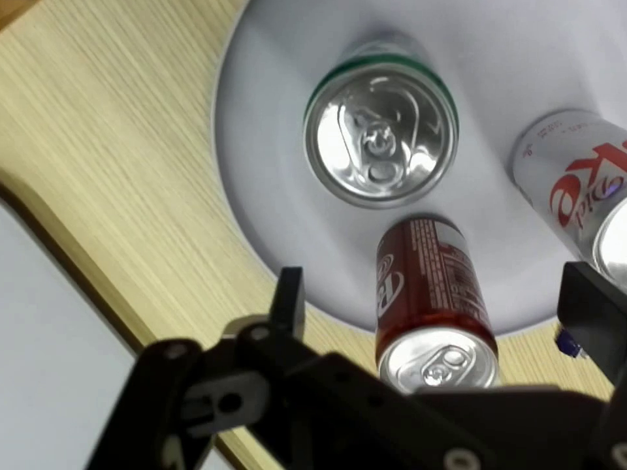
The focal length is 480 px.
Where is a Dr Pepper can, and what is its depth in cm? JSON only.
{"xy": [430, 281], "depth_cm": 23.2}
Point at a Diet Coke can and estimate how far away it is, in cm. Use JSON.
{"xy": [600, 177], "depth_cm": 18.6}
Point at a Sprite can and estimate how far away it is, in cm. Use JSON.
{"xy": [380, 133], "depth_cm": 17.4}
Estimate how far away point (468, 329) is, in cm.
20.8
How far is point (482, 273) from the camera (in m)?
0.311
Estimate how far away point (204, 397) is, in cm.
10.1
